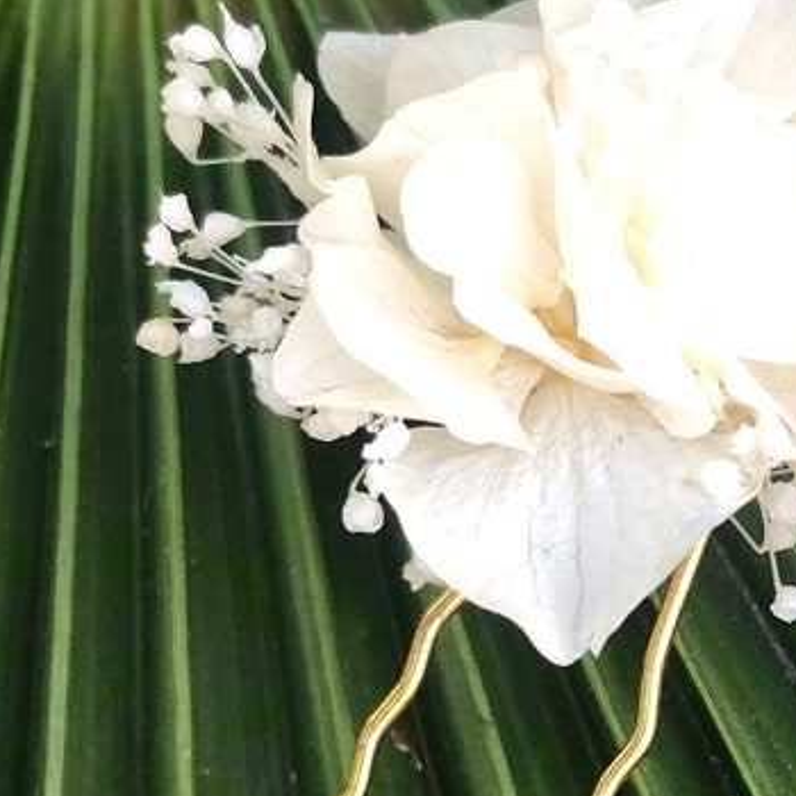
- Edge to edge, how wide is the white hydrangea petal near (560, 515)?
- Around 1.7cm, I'd say.
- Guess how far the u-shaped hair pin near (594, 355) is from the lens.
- Looks like 9.8cm.
